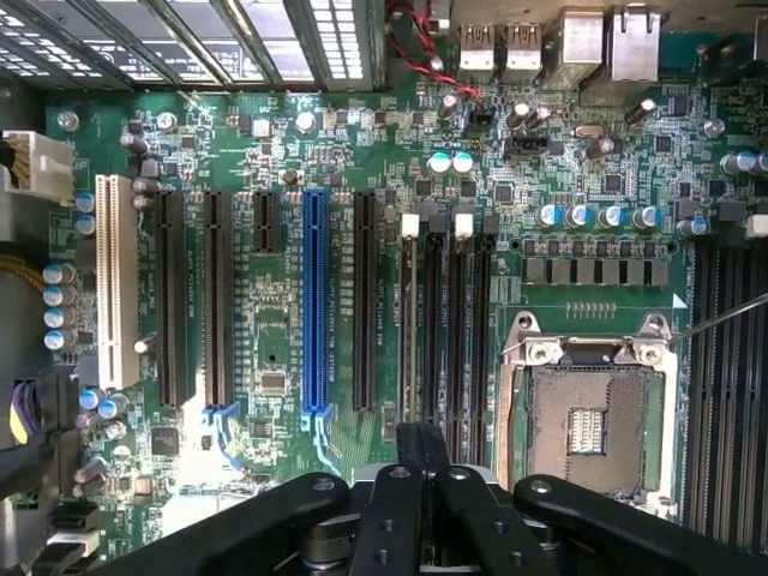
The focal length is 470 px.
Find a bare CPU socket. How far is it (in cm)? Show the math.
Location: (585, 425)
Edge pixels: (530, 427), (642, 431)
Size in the image = √((642 − 530)² + (431 − 427)²) = 112 px
Physical size ≈ 4.8 cm
Depth = focal length × physical size / size in the image = 470 × 4.8 / 112 = 20.1 cm
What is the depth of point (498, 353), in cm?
20.1
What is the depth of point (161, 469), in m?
0.206
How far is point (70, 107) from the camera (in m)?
0.197
